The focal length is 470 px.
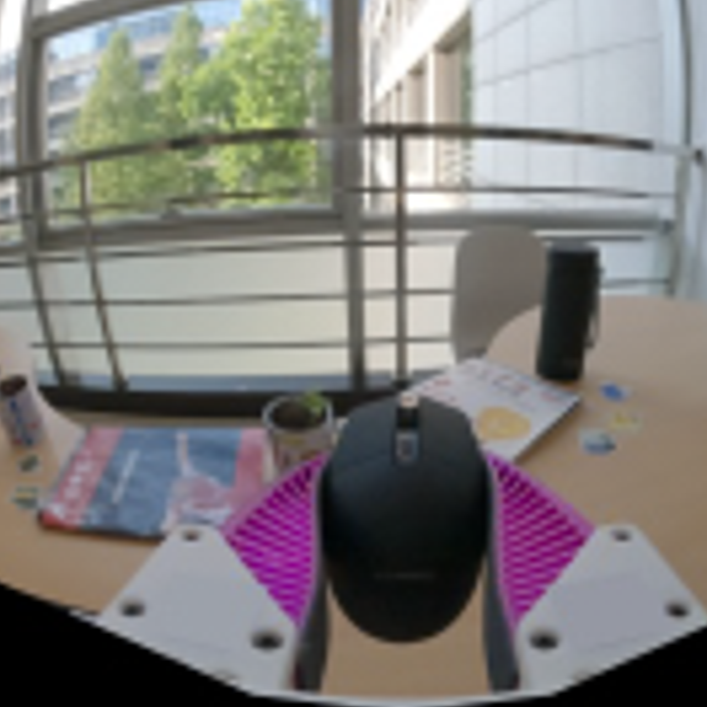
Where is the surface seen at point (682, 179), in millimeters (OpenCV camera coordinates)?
(1486, -748, 1627)

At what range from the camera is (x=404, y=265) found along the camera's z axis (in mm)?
1771

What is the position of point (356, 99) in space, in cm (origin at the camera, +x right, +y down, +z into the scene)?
(-0.7, -94.0, 156.6)

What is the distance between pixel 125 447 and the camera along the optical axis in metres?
0.567

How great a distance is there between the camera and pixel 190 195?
5.643 ft

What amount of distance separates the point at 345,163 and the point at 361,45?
1.533 ft

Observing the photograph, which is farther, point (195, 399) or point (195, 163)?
point (195, 399)

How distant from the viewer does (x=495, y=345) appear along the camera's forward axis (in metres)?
0.817

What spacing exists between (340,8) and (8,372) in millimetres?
1626

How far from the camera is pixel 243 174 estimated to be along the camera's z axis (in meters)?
1.692

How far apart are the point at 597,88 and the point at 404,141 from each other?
1.627 meters

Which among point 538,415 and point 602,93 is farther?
point 602,93

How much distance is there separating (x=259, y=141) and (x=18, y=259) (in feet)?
4.540

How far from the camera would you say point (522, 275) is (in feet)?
4.494

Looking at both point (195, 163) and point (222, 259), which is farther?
point (222, 259)

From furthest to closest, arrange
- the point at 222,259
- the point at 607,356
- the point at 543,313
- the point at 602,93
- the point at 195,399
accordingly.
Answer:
1. the point at 602,93
2. the point at 195,399
3. the point at 222,259
4. the point at 607,356
5. the point at 543,313

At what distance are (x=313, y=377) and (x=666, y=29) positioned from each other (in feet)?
7.845

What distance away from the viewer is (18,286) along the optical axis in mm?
1898

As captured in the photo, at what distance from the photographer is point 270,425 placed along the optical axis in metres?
0.496

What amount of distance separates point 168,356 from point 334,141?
46.34 inches

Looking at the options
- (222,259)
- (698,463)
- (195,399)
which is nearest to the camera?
(698,463)

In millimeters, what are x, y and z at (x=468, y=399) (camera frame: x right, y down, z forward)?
(160, 66, 645)

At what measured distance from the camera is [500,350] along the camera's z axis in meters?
0.795
